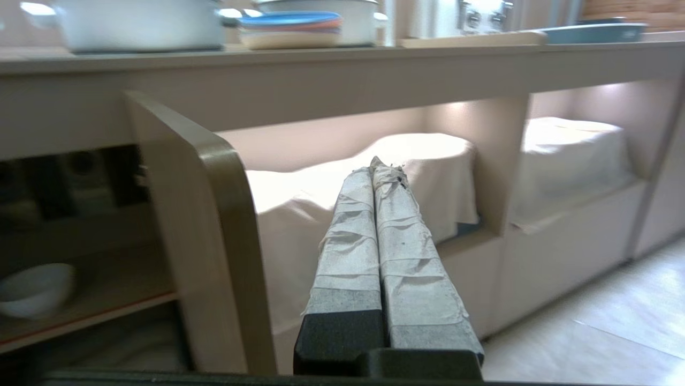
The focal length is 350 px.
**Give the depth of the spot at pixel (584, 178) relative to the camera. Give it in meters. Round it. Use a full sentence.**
From where the picture was taken, the spot at pixel (584, 178) is about 1.24 meters away.

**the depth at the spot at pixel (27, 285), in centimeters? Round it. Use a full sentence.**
Relative to the camera, the spot at pixel (27, 285) sits at a depth of 65 centimeters.

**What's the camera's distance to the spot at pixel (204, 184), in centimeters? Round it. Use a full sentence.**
The spot at pixel (204, 184) is at a depth of 14 centimeters.

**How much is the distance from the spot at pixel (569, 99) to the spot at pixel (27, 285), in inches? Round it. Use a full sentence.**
The Euclidean distance from the spot at pixel (569, 99) to the spot at pixel (27, 285) measures 75 inches.

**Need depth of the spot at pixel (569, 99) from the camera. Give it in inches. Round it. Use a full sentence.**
Seen from the camera, the spot at pixel (569, 99) lies at a depth of 59 inches.

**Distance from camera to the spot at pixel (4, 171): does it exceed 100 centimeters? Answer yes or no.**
no

